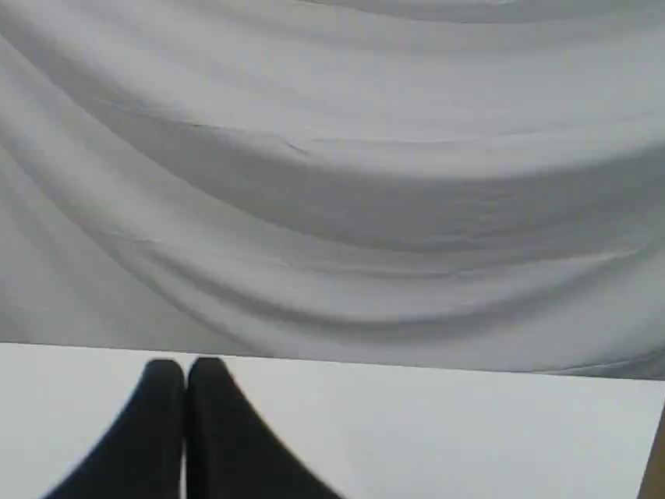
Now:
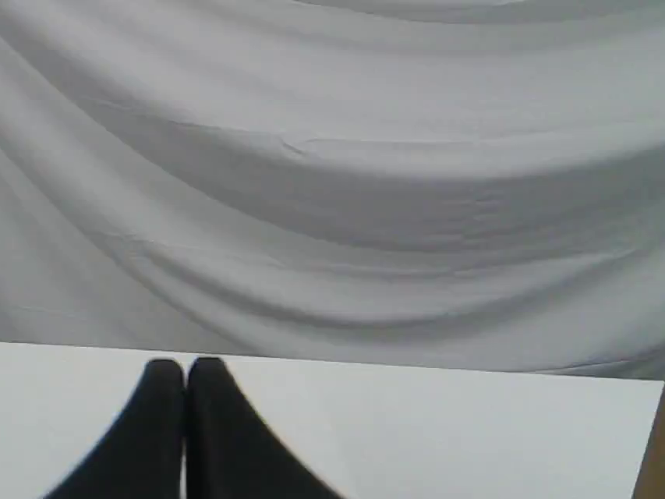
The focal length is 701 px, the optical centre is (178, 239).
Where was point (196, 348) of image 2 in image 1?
[198, 349]
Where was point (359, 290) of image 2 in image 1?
[362, 290]
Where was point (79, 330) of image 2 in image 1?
[82, 330]
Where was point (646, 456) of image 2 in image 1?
[650, 456]
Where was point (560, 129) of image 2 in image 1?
[565, 129]
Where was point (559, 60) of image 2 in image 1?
[563, 59]
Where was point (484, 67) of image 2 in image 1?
[488, 66]
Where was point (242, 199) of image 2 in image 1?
[245, 200]
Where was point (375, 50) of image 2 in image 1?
[378, 49]
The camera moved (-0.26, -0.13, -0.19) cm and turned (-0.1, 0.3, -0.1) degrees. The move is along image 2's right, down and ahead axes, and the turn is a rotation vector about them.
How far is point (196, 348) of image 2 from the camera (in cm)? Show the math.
Same point in image 1: (198, 349)
Lens distortion: small
Without the rotation = (198, 349) rotated by (0.1, -0.3, 0.1) degrees = (194, 348)
Disparity in x = 194 − 196 = -2 px, too small to triangulate
Depth by eye ≈ 140.3 cm
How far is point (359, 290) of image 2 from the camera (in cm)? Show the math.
Same point in image 1: (362, 290)
Lens distortion: small
Without the rotation = (362, 290) rotated by (0.1, -0.3, 0.1) degrees = (358, 289)
Disparity in x = 358 − 359 = -1 px, too small to triangulate
Depth by eye ≈ 132.6 cm
